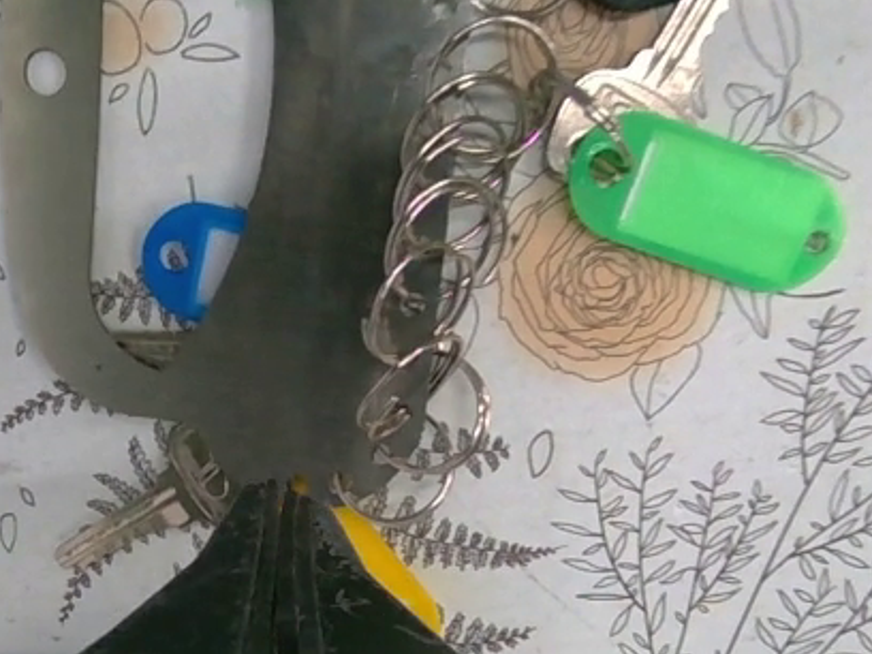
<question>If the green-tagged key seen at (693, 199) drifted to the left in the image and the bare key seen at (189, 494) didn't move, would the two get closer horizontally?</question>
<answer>Yes.</answer>
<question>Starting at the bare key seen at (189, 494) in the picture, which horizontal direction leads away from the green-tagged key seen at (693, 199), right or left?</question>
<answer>Left.</answer>
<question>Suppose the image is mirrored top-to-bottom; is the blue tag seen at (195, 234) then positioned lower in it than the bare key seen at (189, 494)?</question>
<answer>Yes.</answer>
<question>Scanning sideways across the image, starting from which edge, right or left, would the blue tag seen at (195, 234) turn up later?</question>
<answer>Right.</answer>
